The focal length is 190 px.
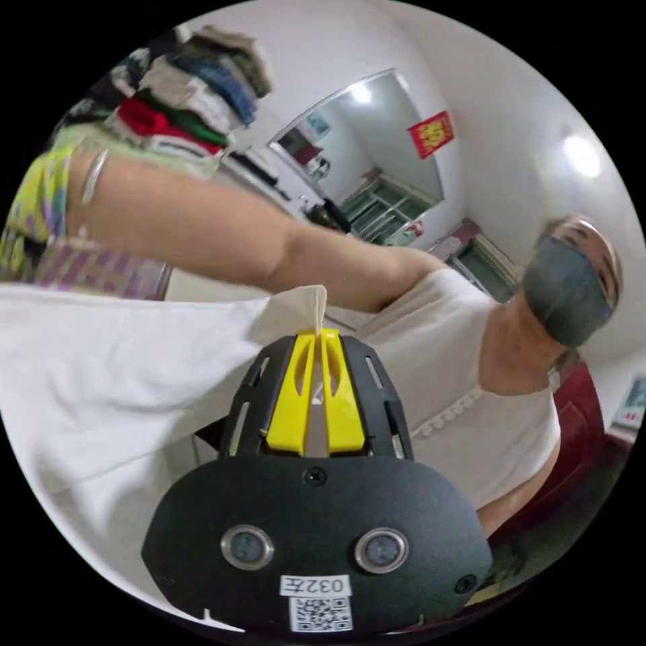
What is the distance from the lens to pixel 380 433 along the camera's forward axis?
0.209ft

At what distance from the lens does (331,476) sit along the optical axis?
46 millimetres

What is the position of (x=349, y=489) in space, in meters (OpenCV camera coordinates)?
(0.007, 0.045, 0.043)

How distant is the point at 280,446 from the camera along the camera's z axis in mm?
60

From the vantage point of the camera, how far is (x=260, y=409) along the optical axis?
0.07 m

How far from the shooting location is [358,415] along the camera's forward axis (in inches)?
2.81

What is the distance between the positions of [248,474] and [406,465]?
0.05 m

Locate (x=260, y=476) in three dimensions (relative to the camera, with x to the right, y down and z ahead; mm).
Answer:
(-20, 43, 45)

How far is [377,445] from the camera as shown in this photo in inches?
2.35

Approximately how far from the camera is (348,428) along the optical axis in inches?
2.61

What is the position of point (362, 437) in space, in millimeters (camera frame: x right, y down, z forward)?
(13, 39, 63)

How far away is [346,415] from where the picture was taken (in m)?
0.07

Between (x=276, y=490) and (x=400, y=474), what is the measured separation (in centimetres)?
3.7

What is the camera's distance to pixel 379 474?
46mm
